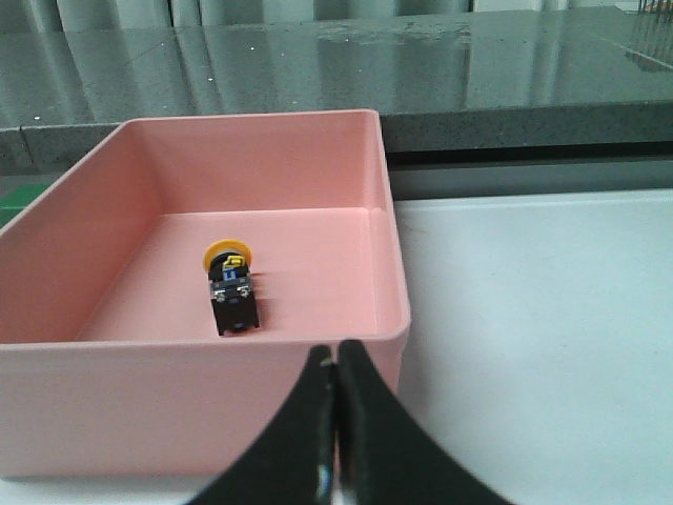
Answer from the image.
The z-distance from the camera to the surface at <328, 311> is 373 millimeters.
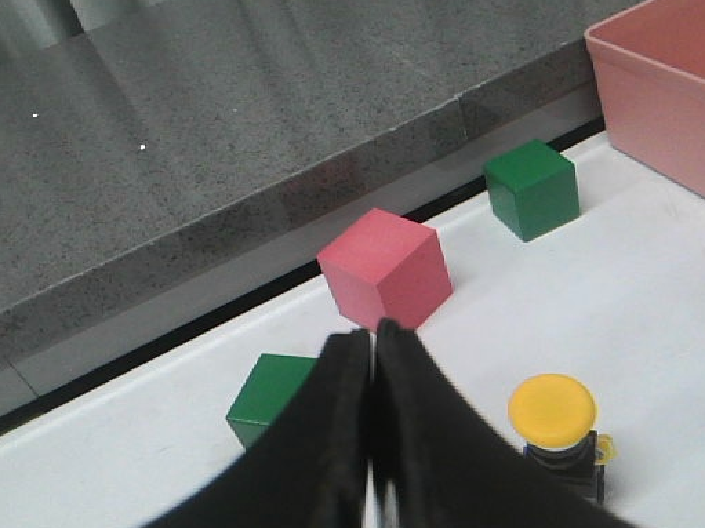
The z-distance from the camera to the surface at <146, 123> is 604 millimeters.
